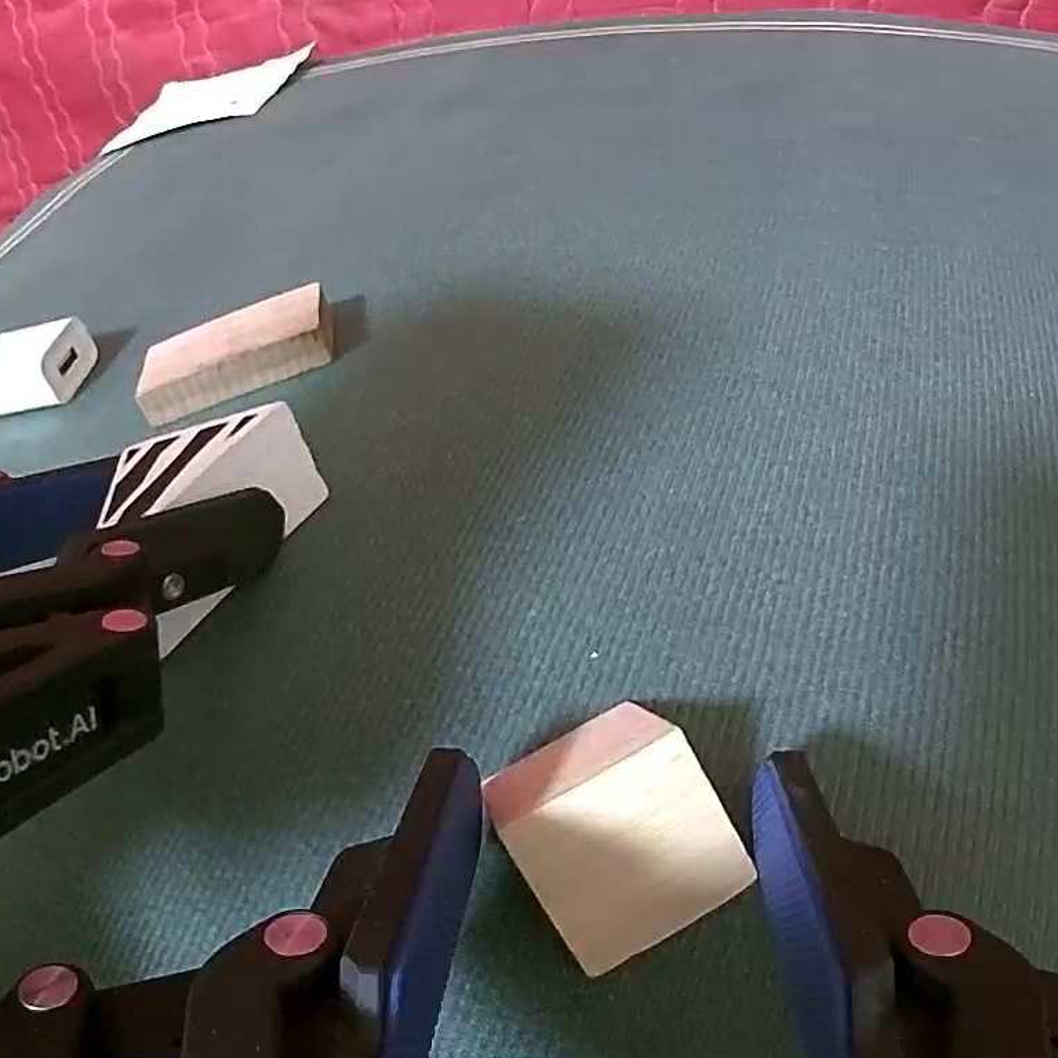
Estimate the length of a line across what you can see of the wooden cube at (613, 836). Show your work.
True span ≈ 2.9 cm
Opposite edges: (529, 884), (709, 783)
Span in pixels = sqrt((709 - 529)^2 + (884 - 783)^2) = 206 px
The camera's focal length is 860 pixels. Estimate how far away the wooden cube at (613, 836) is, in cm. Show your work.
Depth = focal length * true span / span in pixels = 860 * 2.9 / 206 = 12.1 cm
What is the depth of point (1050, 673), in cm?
13.5
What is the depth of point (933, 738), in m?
0.131
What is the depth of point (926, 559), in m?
0.156
